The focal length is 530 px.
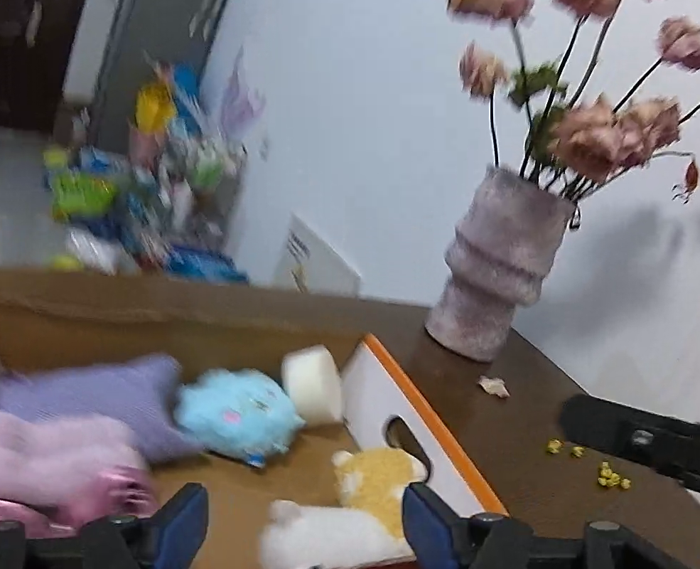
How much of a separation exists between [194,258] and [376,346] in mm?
1589

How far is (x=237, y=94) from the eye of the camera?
2.220 meters

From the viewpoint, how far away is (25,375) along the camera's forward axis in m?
0.334

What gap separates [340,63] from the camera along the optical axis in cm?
151.9

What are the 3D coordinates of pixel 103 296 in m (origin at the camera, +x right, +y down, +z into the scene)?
(-0.248, 0.006, 0.498)

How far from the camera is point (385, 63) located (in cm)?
132.5

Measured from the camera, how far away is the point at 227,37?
8.034ft

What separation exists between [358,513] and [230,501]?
0.290 ft

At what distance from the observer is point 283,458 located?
376mm

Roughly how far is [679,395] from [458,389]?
334 mm

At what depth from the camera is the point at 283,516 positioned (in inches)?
10.55

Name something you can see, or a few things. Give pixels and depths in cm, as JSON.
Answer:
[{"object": "yellow plush", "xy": [376, 472], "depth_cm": 32.7}, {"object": "pink fluffy cloth", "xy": [47, 458], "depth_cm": 24.0}, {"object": "white plush", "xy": [331, 540], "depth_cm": 25.4}, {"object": "purple cushion", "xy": [96, 395], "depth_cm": 31.5}, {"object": "white foam roll", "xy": [313, 380], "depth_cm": 40.0}, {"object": "orange-rimmed cardboard box", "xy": [459, 450], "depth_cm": 34.4}]

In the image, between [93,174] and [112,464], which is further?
[93,174]

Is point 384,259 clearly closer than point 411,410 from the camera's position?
No

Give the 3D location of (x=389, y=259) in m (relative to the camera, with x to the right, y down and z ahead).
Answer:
(0.092, -0.059, 1.227)

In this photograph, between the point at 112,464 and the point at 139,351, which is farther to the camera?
the point at 139,351

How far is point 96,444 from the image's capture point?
10.40 inches

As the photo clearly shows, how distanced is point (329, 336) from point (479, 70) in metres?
0.373
